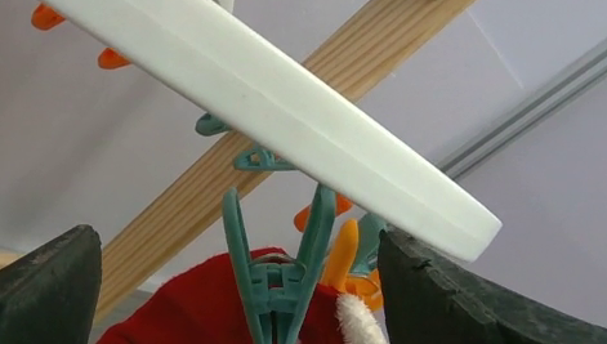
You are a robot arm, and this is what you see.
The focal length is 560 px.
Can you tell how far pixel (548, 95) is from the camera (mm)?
Approx. 798mm
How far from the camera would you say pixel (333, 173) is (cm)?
Approx. 16cm
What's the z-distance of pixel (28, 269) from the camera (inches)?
Approx. 4in
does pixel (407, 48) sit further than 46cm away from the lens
No
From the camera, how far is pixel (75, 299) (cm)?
Approx. 12cm
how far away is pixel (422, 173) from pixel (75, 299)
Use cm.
Approx. 11cm
